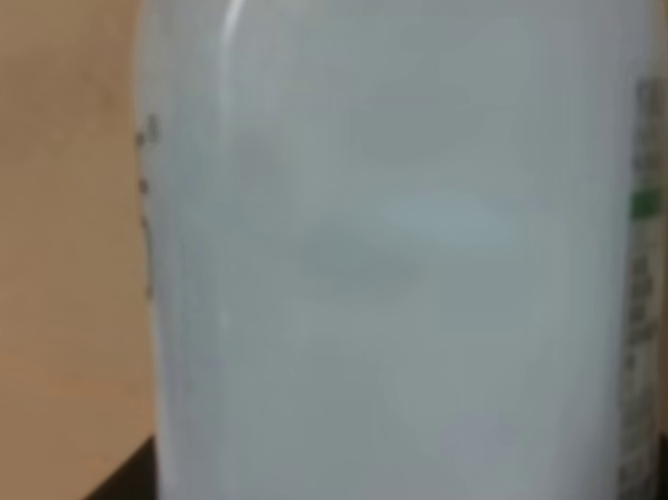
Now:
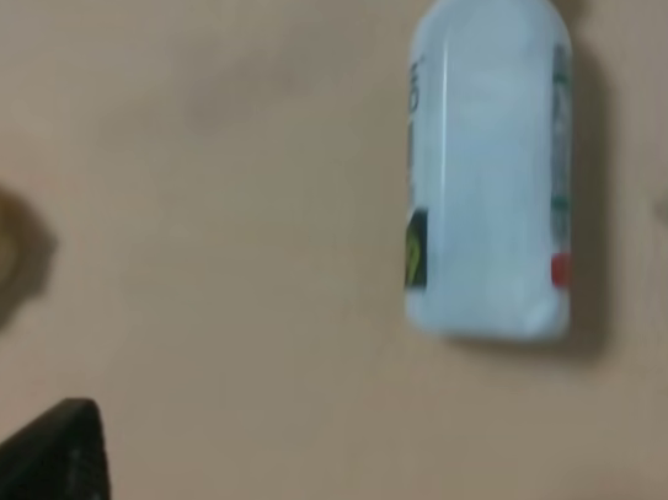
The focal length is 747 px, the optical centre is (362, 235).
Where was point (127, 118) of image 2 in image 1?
out of view
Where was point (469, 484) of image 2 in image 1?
out of view
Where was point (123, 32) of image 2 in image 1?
out of view
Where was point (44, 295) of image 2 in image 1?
out of view
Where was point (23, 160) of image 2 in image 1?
out of view
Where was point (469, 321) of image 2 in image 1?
out of view
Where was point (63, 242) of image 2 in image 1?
out of view
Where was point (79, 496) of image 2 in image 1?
on the gripper
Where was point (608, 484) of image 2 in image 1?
out of view
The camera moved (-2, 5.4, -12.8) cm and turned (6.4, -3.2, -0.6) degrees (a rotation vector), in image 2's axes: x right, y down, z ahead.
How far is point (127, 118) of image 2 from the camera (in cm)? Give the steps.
In image 1: out of view, so can't triangulate
Estimated depth ≈ 31.8 cm
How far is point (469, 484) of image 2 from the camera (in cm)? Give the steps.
In image 1: out of view, so can't triangulate
Estimated depth ≈ 28.8 cm
